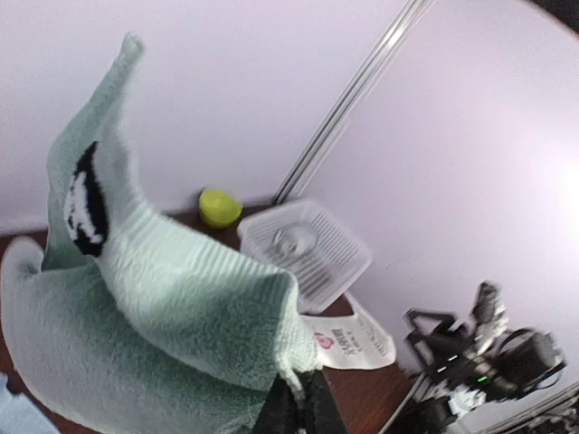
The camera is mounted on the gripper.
[request] How distant is point (437,87) from point (378,421)? Answer in cm.
[reply] distance from point (378,421) to point (437,87) is roughly 81.9 cm
[request] Camera distance of point (437,87)? Answer in cm.
[reply] The range from the camera to point (437,87) is 66.1 cm.
[request] From the camera, how far is point (474,292)? Answer in cm.
[reply] The z-distance from the camera to point (474,292) is 66.8 cm.
[request] How far is point (557,142) from where the picture was taken? Answer in cm.
[reply] Seen from the camera, point (557,142) lies at a depth of 48.9 cm.
[request] Which one is less deep in the scene, point (378,421) or point (472,356)?
[reply] Out of point (378,421) and point (472,356), closest to the camera is point (472,356).
